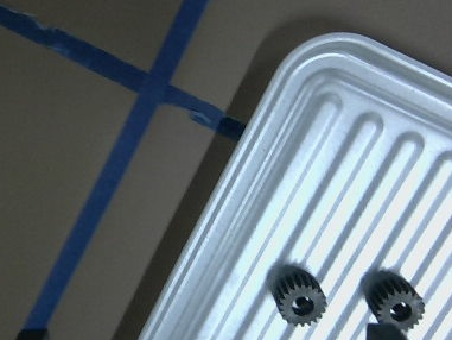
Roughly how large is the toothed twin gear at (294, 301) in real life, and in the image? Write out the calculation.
Real size ~ 2.2 cm
Endpoints: (281, 315), (316, 281)
Apparent size = sqrt((316 - 281)**2 + (315 - 281)**2) = 49 px
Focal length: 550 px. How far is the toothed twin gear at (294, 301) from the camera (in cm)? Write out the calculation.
Distance from the camera = focal length * real size / apparent size = 550 * 2.2 / 49 = 24.7 cm
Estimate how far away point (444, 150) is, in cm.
23.9
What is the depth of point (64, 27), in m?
0.234
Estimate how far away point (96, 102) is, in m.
0.240
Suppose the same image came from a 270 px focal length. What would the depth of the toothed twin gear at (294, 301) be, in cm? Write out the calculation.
Distance from the camera = focal length * real size / apparent size = 270 * 2.2 / 49 = 12.1 cm
